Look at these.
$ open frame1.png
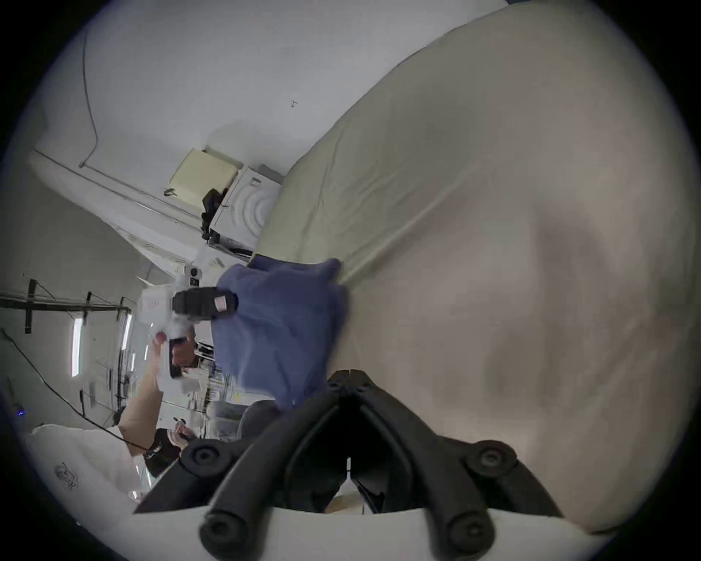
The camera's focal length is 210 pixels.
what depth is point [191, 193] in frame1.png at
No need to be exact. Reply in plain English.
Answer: Seen from the camera, point [191, 193] in frame1.png lies at a depth of 112 cm.
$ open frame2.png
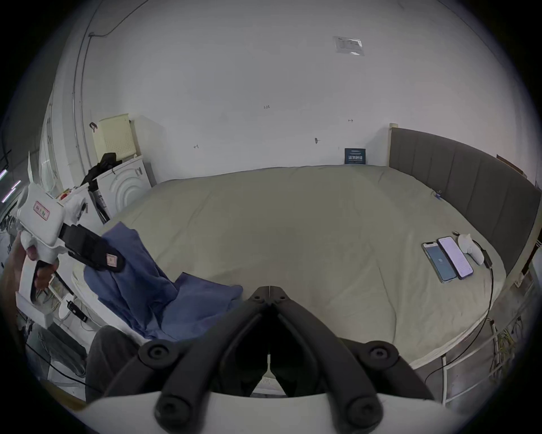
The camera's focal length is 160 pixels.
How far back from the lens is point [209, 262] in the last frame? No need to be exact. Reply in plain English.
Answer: Point [209, 262] in the last frame lies at roughly 39 cm from the camera.
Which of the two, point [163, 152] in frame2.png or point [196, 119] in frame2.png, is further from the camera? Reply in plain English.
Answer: Seen from the camera, of point [163, 152] in frame2.png and point [196, 119] in frame2.png the further one is point [163, 152] in frame2.png.
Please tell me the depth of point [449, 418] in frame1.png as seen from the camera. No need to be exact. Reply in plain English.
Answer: Judging by eye, point [449, 418] in frame1.png is 10 cm from the camera.
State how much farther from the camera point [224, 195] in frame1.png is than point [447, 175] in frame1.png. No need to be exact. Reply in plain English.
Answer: The camera's distance to point [224, 195] in frame1.png is greater than its distance to point [447, 175] in frame1.png by 100 cm.
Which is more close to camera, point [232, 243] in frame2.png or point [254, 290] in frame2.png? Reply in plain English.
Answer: In the comparison between point [232, 243] in frame2.png and point [254, 290] in frame2.png, the closer to the camera is point [254, 290] in frame2.png.
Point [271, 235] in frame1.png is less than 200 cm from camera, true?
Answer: Yes.
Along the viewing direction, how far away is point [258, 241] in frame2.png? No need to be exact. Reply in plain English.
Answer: In camera coordinates, point [258, 241] in frame2.png has a depth of 45 cm.
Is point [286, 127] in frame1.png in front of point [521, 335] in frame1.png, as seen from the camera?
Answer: No.
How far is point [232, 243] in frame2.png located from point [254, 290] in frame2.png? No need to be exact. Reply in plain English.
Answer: distance from point [232, 243] in frame2.png to point [254, 290] in frame2.png is roughly 17 cm
